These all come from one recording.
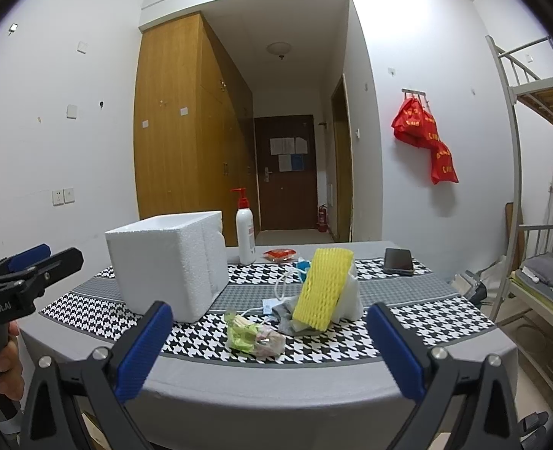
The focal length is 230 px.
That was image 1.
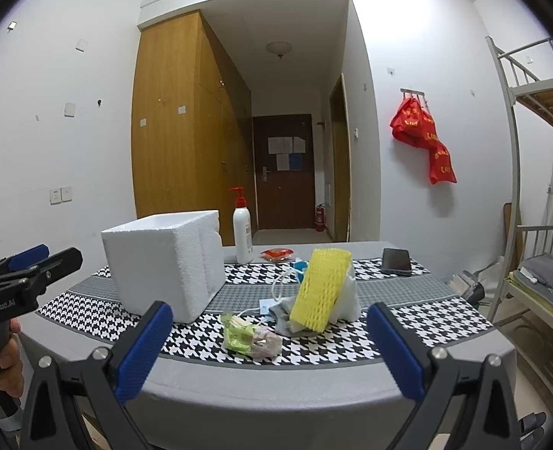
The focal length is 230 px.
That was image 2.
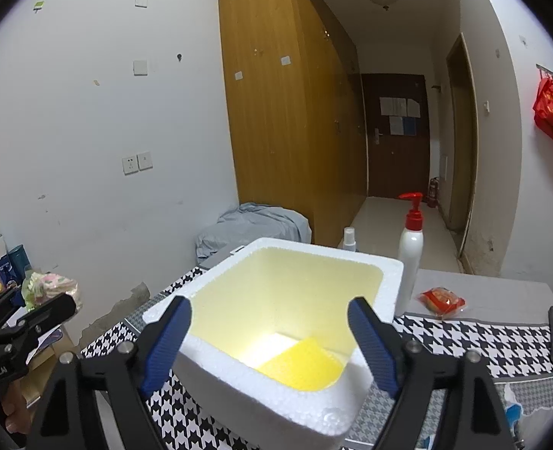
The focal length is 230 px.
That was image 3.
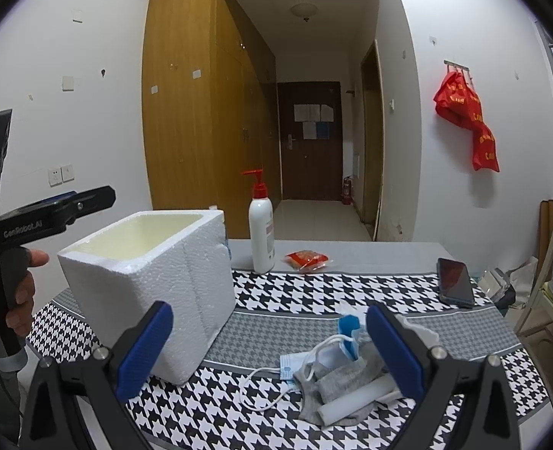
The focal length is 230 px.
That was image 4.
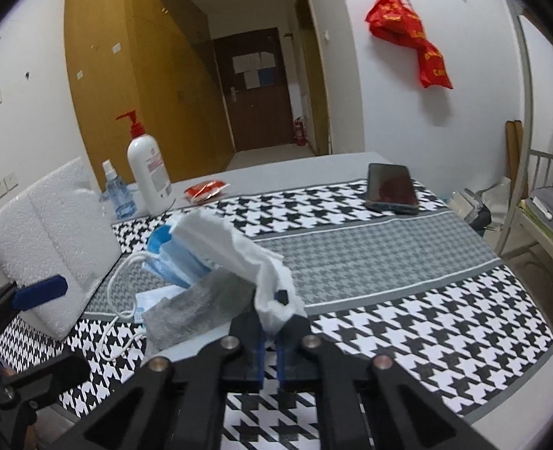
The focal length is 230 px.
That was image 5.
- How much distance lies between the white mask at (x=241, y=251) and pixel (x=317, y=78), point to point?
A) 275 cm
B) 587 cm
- A
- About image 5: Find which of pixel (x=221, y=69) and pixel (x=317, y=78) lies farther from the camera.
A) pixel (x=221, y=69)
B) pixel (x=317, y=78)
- A
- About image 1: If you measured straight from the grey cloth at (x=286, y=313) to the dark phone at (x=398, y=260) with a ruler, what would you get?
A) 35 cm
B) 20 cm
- A
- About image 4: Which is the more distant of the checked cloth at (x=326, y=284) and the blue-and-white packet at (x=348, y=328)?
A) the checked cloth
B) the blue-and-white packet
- A
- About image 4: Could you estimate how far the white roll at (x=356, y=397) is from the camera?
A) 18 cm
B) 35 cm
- A
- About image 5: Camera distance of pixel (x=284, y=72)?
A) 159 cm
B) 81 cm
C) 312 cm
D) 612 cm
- C
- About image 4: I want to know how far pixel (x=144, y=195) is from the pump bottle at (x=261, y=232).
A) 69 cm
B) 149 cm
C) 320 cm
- B
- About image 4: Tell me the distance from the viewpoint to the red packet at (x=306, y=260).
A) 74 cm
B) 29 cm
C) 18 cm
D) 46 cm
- D
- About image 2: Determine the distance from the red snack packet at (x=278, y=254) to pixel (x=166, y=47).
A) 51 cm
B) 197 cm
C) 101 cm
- B
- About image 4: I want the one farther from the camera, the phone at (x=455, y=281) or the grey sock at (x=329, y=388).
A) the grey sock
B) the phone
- B
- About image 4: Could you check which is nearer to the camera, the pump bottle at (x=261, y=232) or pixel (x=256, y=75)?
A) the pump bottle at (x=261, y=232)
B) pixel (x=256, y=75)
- A
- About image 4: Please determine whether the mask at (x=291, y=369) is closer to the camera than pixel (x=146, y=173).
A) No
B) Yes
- B
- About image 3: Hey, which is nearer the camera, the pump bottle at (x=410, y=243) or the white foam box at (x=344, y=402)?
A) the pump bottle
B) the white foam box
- B
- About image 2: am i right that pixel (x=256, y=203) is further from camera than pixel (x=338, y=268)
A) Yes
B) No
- A
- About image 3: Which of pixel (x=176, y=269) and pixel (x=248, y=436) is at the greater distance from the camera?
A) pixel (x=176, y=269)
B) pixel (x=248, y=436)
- A
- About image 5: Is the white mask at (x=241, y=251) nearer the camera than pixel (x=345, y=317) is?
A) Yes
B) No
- A
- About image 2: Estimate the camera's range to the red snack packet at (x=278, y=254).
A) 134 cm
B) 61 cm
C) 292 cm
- B
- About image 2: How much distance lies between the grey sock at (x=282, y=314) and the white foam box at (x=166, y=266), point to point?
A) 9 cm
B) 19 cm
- B
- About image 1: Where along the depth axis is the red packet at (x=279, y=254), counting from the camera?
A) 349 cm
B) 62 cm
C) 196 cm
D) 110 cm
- B
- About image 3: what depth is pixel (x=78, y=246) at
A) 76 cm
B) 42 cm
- A
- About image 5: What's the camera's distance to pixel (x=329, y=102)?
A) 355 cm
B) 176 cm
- B
